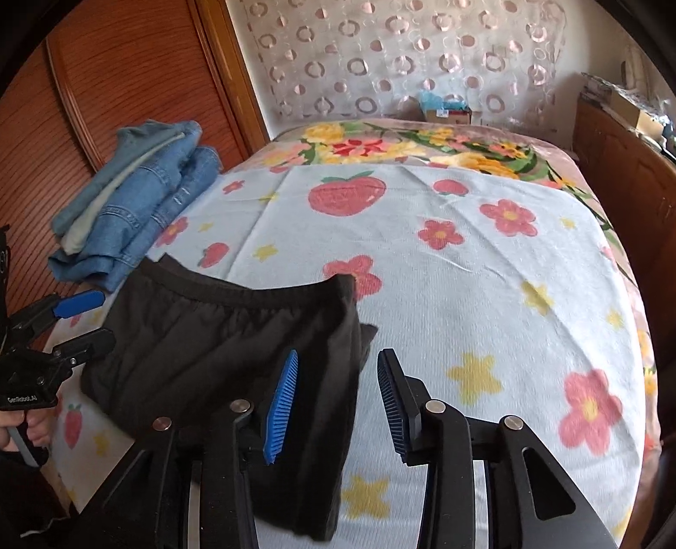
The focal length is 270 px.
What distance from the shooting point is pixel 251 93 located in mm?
1790

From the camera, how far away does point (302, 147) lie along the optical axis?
1.074 meters

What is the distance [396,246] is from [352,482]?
6.91 inches

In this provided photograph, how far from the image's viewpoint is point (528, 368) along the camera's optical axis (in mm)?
128

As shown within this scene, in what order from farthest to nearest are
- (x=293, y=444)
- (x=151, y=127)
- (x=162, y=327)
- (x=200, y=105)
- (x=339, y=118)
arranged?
(x=339, y=118) > (x=200, y=105) > (x=151, y=127) > (x=162, y=327) > (x=293, y=444)

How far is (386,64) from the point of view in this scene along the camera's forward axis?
141.0 centimetres

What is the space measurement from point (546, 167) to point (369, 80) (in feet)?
4.500

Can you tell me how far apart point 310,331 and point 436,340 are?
0.258ft

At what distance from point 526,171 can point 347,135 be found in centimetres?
76.1

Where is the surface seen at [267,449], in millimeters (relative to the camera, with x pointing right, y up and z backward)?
(-20, -48, -61)

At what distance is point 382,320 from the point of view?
17.4 centimetres

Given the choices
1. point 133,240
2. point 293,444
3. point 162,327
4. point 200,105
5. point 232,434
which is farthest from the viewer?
point 200,105

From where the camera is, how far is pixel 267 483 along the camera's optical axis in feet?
0.315

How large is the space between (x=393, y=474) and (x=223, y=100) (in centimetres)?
141.3

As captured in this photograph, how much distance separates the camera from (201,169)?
1.017 feet

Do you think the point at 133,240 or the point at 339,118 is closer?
the point at 133,240

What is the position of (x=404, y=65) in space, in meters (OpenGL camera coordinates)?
(0.448, 1.436, -1.383)

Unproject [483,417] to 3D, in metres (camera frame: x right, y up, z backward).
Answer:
(0.081, -0.077, -0.117)

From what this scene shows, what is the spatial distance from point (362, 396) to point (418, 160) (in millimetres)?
906

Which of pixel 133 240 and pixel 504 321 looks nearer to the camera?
pixel 504 321

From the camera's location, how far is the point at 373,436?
118mm

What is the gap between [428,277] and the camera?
0.191 m

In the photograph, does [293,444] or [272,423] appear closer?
[272,423]
